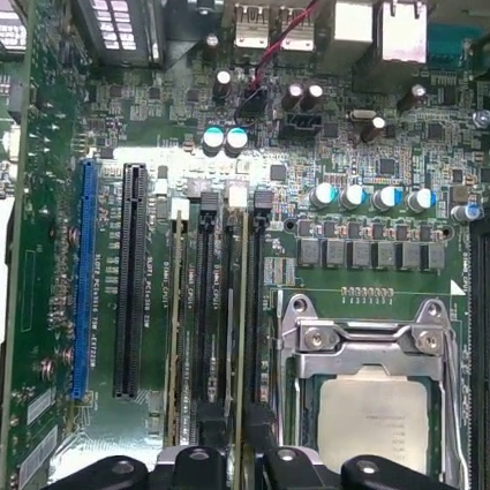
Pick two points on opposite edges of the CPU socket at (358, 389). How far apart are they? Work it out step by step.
True size: about 7.6 cm
Opposite edges: (274, 385), (460, 394)
Size in the image = sqrt((460 - 274)^2 + (394 - 385)^2) = 186 px
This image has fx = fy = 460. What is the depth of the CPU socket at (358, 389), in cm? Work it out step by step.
Distance = focal length * true size / size in the image = 460 * 7.6 / 186 = 18.8 cm
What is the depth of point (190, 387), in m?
0.177
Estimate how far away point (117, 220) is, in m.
0.183
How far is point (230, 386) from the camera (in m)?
0.170
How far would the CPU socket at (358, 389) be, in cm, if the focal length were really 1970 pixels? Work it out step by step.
Distance = focal length * true size / size in the image = 1970 * 7.6 / 186 = 80.5 cm
